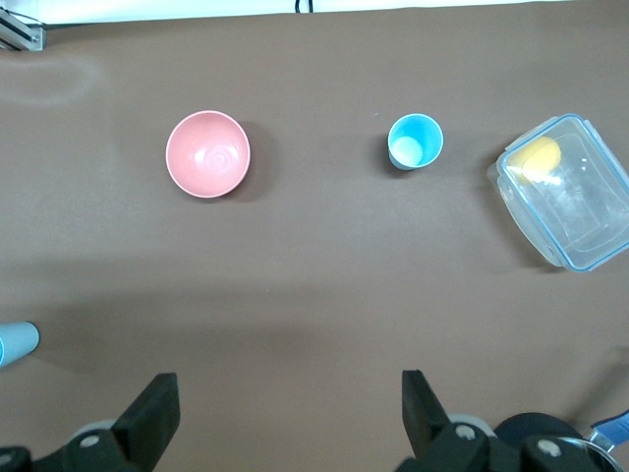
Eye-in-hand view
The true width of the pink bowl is 133 mm.
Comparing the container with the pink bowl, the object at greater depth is the pink bowl.
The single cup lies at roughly 604 mm from the camera.
